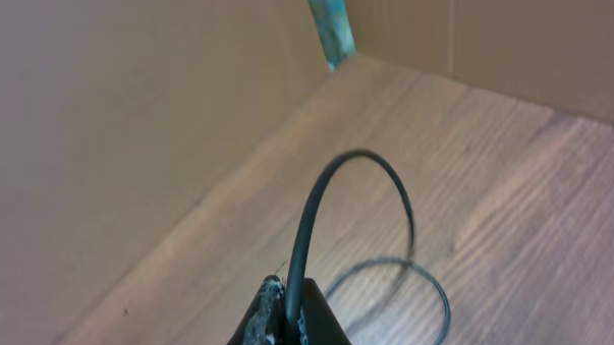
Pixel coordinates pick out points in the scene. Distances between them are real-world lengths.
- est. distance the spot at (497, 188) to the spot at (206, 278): 43.1 cm.
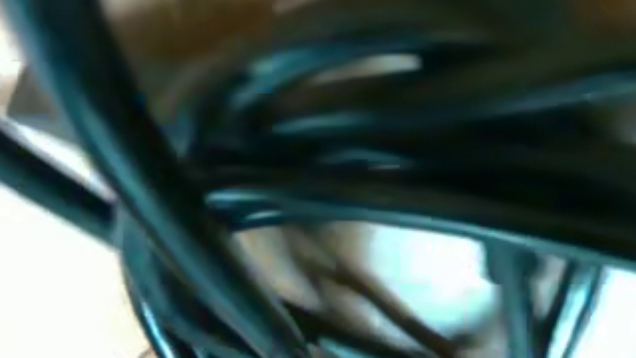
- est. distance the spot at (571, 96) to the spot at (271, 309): 5.0 cm.
